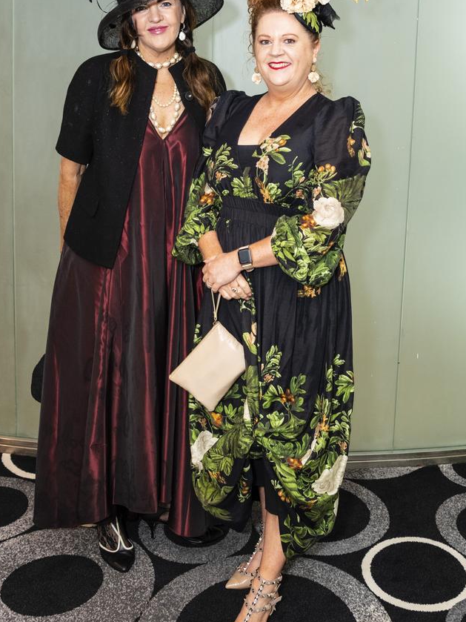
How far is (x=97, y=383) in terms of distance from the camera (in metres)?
2.12

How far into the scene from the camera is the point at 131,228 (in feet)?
6.66

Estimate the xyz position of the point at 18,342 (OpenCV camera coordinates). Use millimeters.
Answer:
(-878, 127, 2900)

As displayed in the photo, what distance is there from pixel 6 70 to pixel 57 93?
22 cm

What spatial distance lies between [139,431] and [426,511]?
1106 mm

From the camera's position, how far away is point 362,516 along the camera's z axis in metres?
2.49

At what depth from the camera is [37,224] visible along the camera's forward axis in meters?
2.77

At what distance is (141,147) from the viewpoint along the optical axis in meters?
1.98

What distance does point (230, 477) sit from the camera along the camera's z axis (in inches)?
74.1

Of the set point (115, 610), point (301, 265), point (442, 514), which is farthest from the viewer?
point (442, 514)

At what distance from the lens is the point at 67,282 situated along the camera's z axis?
2114 millimetres

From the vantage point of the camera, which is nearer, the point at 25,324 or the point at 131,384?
the point at 131,384

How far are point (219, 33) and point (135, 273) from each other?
105 centimetres

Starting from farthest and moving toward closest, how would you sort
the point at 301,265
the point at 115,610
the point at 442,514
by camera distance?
1. the point at 442,514
2. the point at 115,610
3. the point at 301,265

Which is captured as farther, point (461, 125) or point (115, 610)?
point (461, 125)

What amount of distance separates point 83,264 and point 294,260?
720 mm

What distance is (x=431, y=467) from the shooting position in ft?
9.47

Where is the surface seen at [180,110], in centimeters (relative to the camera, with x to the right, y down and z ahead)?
(-15, -58, 203)

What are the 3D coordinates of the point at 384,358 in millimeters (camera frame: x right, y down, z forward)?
(609, 190, 2859)

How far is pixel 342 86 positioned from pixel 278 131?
996 millimetres

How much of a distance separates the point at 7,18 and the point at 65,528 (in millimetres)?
1838

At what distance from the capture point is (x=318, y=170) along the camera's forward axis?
1660mm

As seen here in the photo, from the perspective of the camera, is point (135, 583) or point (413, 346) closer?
point (135, 583)
